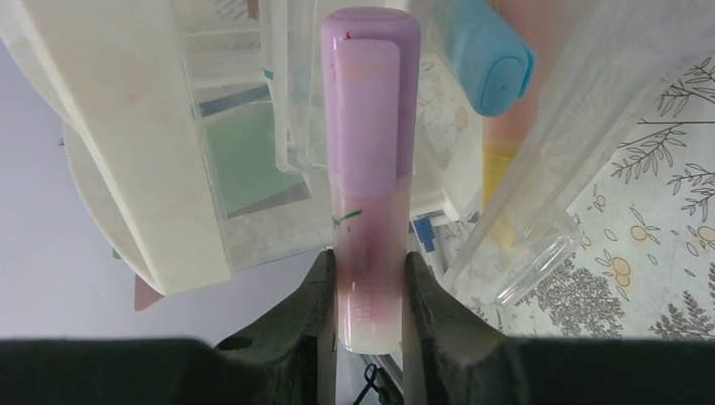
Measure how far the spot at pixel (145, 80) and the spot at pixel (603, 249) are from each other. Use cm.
24 cm.
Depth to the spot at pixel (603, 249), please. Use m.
0.24 m.
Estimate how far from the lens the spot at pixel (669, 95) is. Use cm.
19 cm.
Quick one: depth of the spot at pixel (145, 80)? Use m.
0.11 m.
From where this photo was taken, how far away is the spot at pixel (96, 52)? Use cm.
10 cm.
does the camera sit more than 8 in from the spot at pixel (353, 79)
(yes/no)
No.
